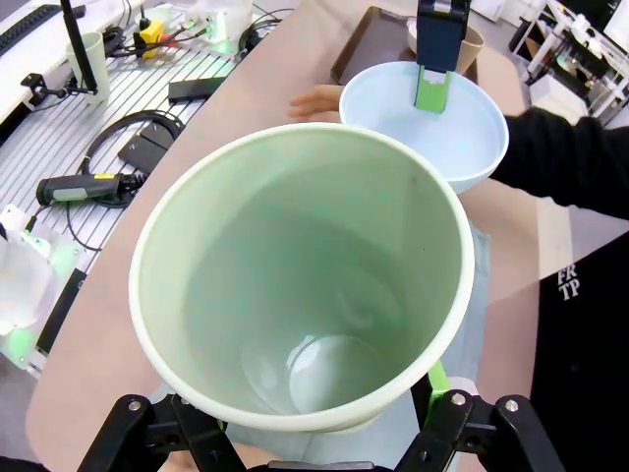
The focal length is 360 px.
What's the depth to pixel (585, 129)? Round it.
0.33 metres
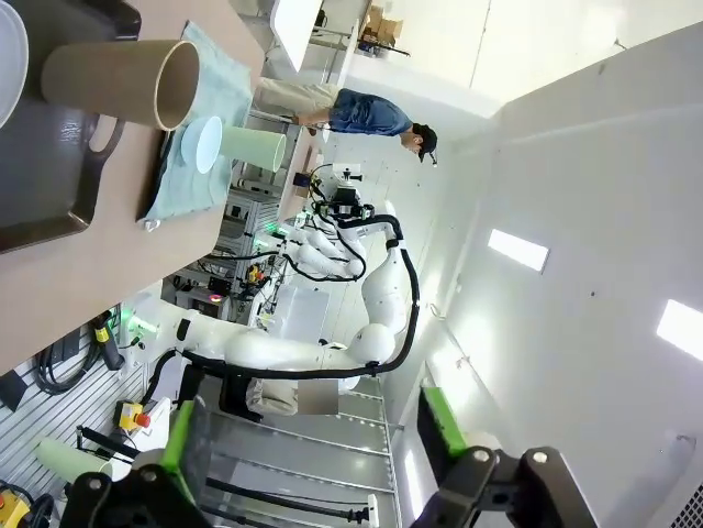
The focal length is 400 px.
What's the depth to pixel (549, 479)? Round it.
0.08 metres
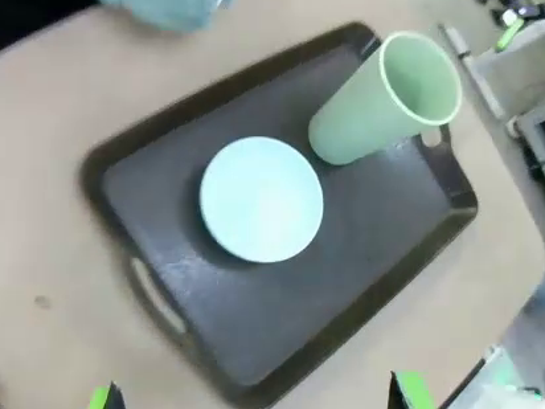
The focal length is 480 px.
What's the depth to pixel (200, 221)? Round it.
0.46 metres
